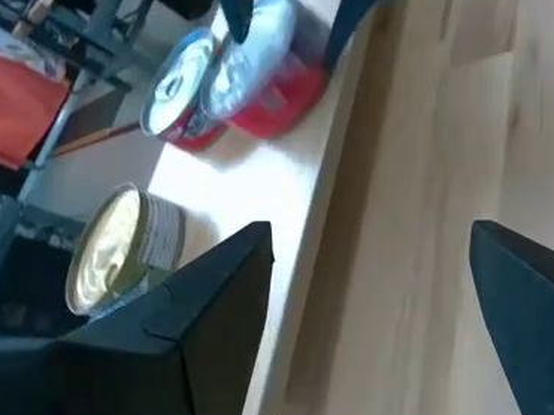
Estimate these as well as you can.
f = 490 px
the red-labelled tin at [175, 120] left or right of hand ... Left.
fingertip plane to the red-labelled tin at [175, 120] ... 0.213 m.
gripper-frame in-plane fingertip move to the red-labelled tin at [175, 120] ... Left by 0.115 m; down by 0.028 m.
